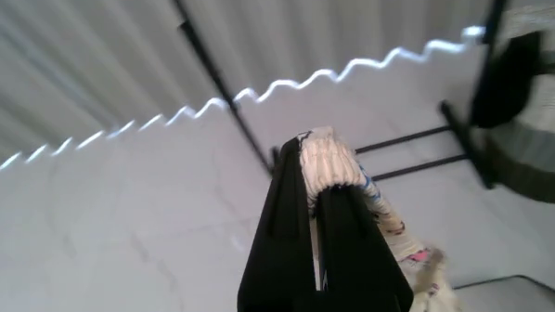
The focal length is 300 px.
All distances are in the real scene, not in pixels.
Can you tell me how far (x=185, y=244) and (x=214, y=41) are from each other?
0.893m

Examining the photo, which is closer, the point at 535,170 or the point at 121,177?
the point at 535,170

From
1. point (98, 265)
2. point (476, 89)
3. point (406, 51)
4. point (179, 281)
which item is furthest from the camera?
point (406, 51)

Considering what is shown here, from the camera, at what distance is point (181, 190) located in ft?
4.502

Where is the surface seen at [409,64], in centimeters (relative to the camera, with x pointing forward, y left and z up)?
(142.7, -63.9, 44.1)

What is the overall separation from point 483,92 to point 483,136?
347 mm

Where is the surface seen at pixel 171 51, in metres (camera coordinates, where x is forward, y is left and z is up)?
(1.368, 0.486, 0.479)

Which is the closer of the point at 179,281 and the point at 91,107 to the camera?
the point at 179,281

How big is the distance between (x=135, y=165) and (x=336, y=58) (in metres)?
1.147

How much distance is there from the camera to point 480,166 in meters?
1.021

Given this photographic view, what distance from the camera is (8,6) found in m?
1.156

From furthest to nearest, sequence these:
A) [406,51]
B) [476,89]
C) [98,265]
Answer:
[406,51], [98,265], [476,89]

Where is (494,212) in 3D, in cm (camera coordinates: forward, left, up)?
(96.1, -70.8, -18.3)

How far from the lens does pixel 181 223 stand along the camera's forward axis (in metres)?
1.277

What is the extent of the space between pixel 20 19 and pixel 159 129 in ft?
2.343

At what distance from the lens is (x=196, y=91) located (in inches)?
61.31

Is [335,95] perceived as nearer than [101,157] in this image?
Yes

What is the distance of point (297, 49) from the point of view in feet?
4.630

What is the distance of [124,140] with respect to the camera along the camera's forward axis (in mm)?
1668

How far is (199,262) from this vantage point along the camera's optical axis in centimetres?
115.3

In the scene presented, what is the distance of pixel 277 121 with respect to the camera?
1455 mm

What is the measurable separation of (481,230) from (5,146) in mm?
2400

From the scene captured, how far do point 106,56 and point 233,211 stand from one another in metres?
0.906
